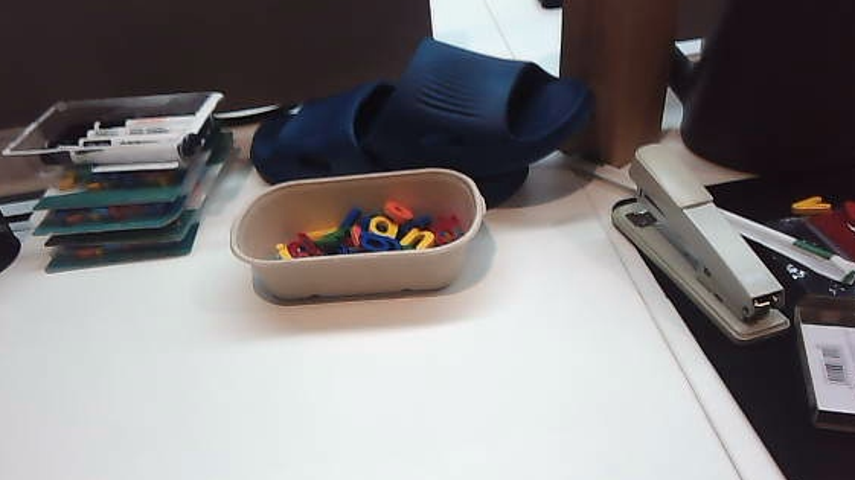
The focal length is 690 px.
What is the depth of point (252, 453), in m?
0.422
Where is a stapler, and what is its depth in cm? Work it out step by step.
Location: (672, 223)
Opposite edges: (630, 174), (784, 328)
Apparent span = √((784 − 630)² + (328 − 174)²) = 218 px
Actual span ≈ 15.2 cm
Distance from the camera = focal length × actual span ÷ apparent span = 690 × 15.2 ÷ 218 = 48.1 cm
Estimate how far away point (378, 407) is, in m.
0.437
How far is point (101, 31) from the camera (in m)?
0.698
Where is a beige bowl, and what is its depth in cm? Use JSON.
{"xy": [293, 208], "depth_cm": 57.9}
